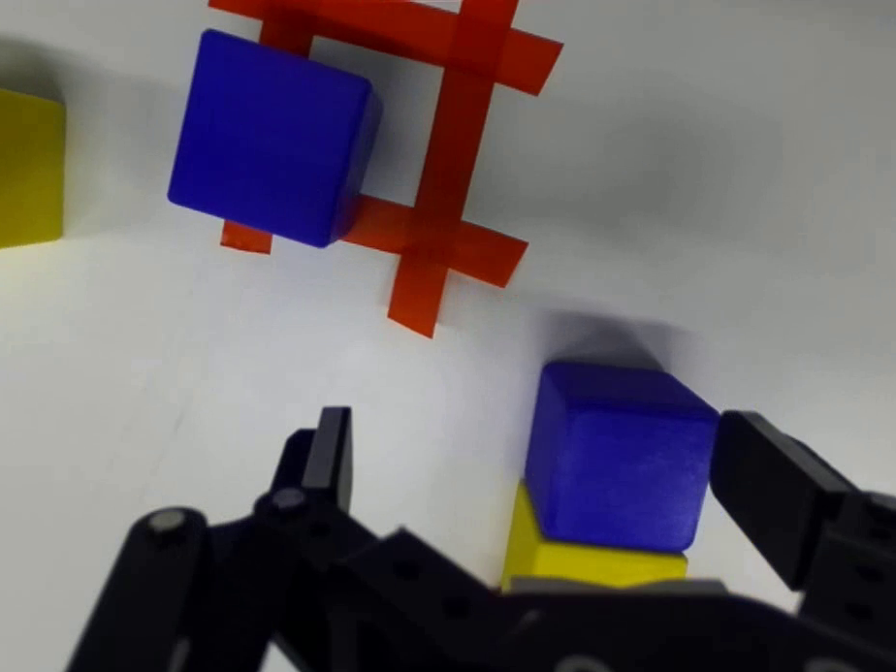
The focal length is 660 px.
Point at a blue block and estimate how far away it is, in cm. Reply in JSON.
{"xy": [282, 114], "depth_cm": 18.7}
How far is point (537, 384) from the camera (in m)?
0.255
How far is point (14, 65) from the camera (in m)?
0.235
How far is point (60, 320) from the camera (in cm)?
25.7
